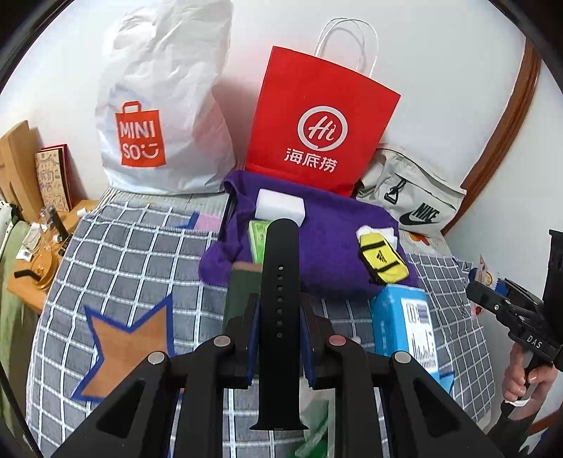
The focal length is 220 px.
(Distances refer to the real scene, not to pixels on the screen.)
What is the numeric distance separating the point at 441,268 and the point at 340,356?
1.778ft

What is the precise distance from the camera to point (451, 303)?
1.214 feet

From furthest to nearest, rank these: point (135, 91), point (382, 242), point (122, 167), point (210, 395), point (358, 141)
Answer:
point (382, 242)
point (358, 141)
point (122, 167)
point (135, 91)
point (210, 395)

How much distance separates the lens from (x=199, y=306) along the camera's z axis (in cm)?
24.3

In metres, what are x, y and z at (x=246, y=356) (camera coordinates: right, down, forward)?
(-0.012, 0.042, 0.074)

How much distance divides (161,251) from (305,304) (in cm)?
24.7

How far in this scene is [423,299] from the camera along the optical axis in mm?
274

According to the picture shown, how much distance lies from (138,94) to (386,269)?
450mm

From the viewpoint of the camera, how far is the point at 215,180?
0.349m

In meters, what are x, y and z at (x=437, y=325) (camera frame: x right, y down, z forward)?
(0.307, 0.155, 0.311)

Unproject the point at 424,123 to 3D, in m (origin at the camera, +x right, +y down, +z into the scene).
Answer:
(0.376, -0.311, 0.395)

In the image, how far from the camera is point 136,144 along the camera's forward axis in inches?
9.12

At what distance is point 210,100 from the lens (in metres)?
0.233

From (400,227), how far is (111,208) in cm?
61.5

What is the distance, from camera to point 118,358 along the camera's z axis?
0.560 ft

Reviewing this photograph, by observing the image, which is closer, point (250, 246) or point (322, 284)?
point (322, 284)

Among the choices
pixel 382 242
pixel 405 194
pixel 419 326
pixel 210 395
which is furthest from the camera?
pixel 405 194

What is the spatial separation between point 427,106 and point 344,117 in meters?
0.300

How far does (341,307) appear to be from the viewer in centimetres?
30.0

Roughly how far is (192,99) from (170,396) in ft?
0.928

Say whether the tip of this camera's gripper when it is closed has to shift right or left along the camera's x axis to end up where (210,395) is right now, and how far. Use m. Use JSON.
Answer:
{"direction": "left", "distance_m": 0.020}

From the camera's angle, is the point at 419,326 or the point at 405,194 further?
the point at 405,194

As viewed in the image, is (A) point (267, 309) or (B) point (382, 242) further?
(B) point (382, 242)

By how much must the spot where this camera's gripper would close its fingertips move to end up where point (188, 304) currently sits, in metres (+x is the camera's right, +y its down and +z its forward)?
(-0.109, 0.038, 0.112)

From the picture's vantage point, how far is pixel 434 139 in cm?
42.7

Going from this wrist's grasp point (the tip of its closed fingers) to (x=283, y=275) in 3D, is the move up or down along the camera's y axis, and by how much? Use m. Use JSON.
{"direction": "up", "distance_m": 0.018}

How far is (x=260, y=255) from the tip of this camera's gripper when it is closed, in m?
0.158
